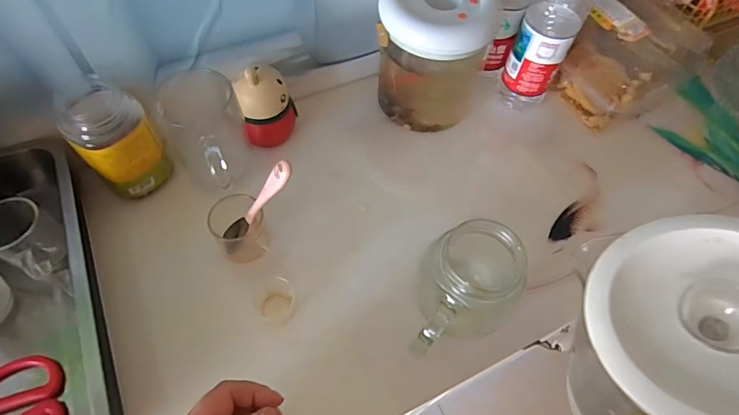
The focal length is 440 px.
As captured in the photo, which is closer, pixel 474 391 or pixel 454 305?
pixel 454 305

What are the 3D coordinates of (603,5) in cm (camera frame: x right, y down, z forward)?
(28.5, -24.7, 53.3)

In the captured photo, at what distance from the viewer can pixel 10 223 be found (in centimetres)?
41.9

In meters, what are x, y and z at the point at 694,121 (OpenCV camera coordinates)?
(0.452, -0.120, 0.607)

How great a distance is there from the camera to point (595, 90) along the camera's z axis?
58.4 centimetres

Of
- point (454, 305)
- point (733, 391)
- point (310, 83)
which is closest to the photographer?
point (733, 391)

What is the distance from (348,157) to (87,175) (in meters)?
0.324

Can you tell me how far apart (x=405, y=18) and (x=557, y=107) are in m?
0.262

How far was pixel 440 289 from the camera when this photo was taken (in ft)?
1.201

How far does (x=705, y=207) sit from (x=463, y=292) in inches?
15.04

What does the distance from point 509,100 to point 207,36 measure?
0.387 m

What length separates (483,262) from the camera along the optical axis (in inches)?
17.76

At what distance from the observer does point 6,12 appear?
1.195 feet

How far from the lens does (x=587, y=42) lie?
22.12 inches

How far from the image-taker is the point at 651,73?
580 mm

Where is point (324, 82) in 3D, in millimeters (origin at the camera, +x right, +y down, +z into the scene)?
(-59, -164, 572)

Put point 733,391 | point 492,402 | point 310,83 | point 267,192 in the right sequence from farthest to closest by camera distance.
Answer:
1. point 492,402
2. point 310,83
3. point 267,192
4. point 733,391

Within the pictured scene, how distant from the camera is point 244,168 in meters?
0.512

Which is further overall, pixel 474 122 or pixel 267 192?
pixel 474 122

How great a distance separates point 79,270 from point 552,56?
53.6 centimetres

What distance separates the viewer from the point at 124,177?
460 millimetres

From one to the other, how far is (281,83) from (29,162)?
0.280 m

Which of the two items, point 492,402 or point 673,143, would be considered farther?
point 492,402
